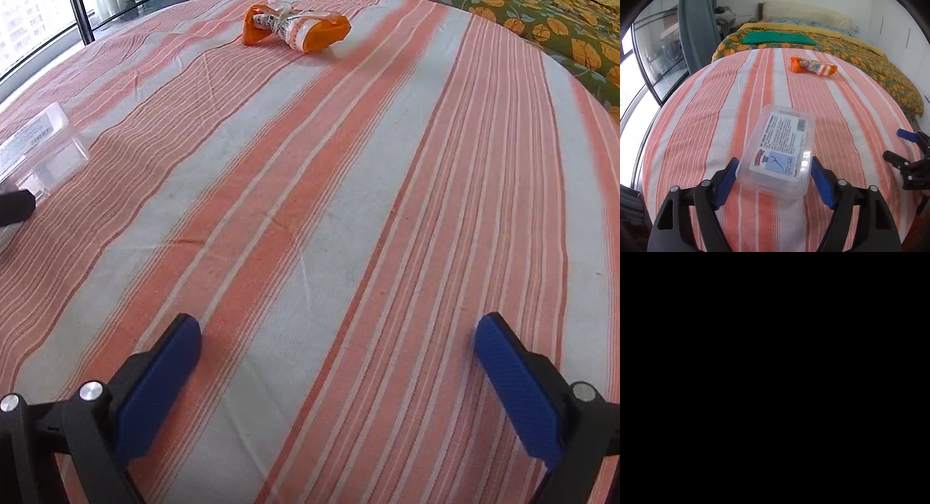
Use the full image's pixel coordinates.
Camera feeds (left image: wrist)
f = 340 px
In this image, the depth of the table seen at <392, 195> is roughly six inches.
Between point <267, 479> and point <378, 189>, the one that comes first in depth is point <267, 479>.
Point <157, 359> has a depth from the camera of three inches.
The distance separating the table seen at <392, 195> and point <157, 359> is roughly four inches.
